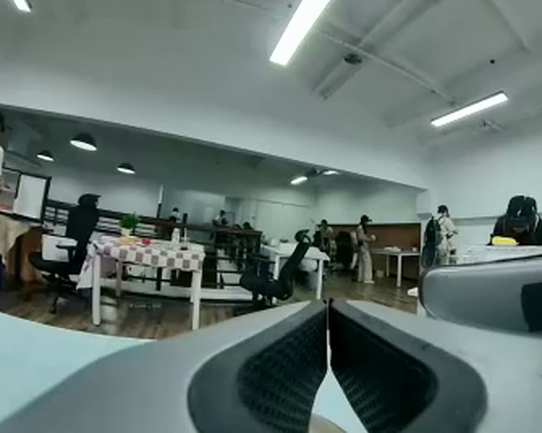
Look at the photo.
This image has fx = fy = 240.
- sensor-to-spot at (371, 165) distance (meters): 3.93
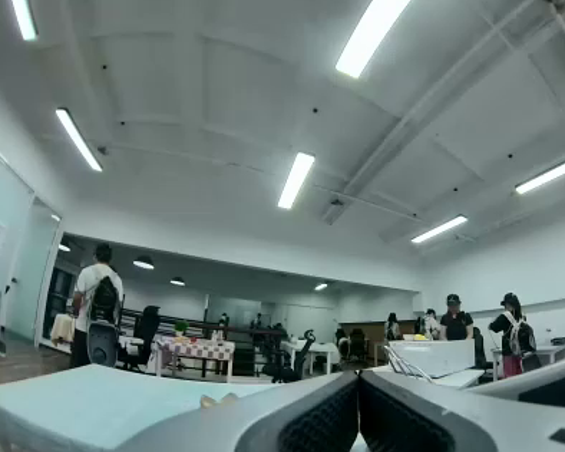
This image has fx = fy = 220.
- sensor-to-spot at (154, 299) distance (meters): 5.71
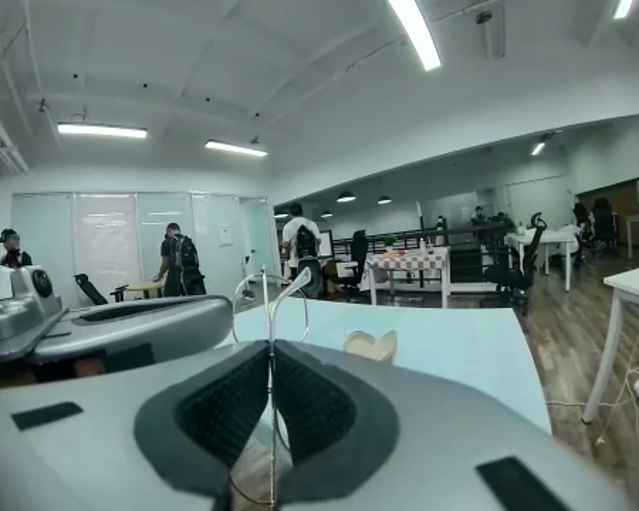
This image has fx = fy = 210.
- sensor-to-spot at (421, 294) distance (meters): 3.33
